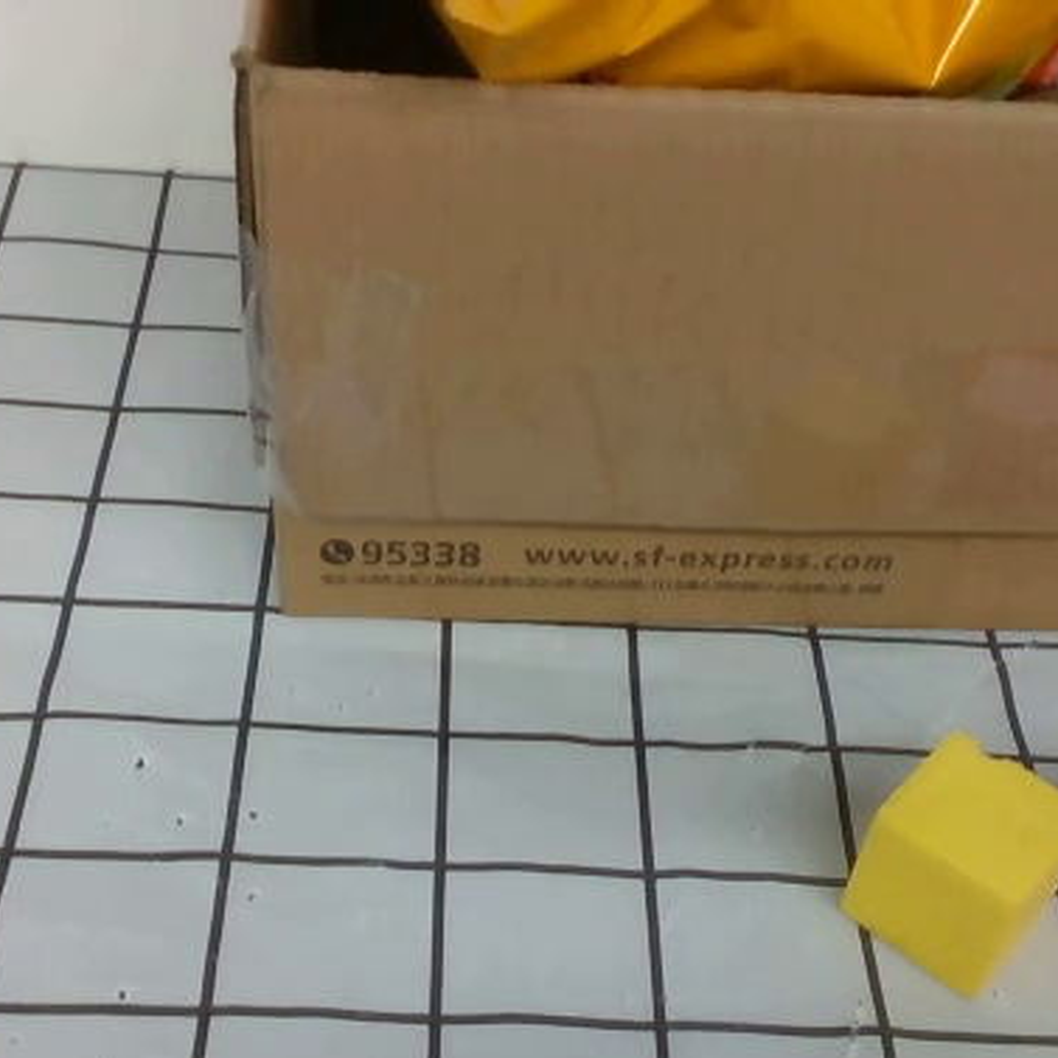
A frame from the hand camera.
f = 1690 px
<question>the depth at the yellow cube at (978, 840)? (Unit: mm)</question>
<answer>368</answer>
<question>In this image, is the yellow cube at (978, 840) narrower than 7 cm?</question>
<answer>yes</answer>
